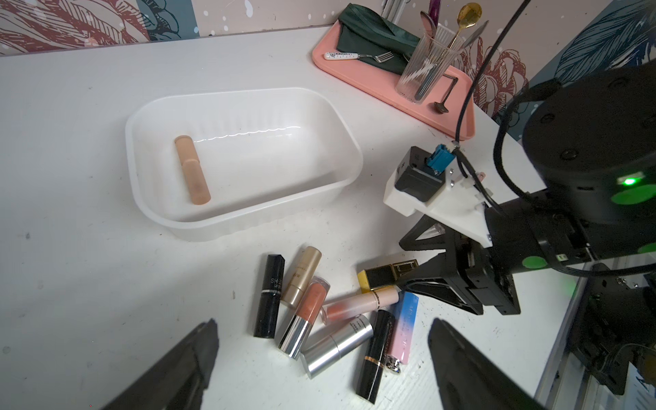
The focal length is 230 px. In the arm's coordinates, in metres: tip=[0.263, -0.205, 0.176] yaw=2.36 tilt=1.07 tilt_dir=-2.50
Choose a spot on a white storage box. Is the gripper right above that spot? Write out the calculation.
White storage box: pixel (278, 151)
Where the gripper would land: (283, 348)
Gap right in the image ≈ -0.027 m
Gap up in the image ≈ 0.236 m
Image right, in the arm's axes = (cos(yaw), sin(yaw)) = (cos(2.36), sin(2.36)) = (-0.710, 0.704)
Image up, in the arm's axes = (-sin(yaw), cos(yaw)) = (-0.704, -0.710)
Move = gap right × image right + gap up × image up = -0.027 × (-0.710, 0.704) + 0.236 × (-0.704, -0.710) = (-0.147, -0.187) m
New position = tip + move = (0.263, -0.205) + (-0.147, -0.187) = (0.116, -0.392) m
Length of the move = √((-0.147)² + (-0.187)²) = 0.238 m
Lined up (within 0.02 m)? 0.238 ≥ 0.02, so no
